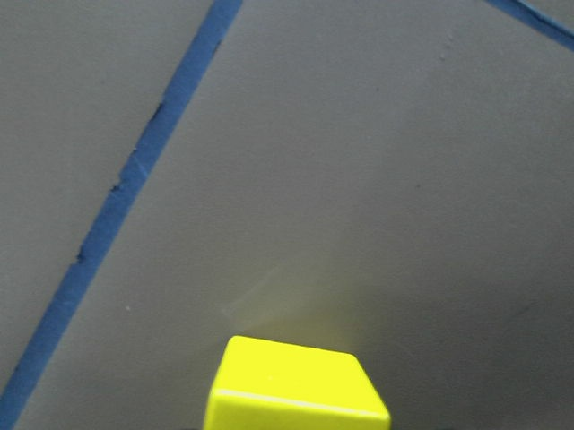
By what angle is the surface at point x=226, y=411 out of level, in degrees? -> 5°
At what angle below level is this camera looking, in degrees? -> 87°
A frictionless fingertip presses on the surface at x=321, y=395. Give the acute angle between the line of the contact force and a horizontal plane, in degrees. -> 1°
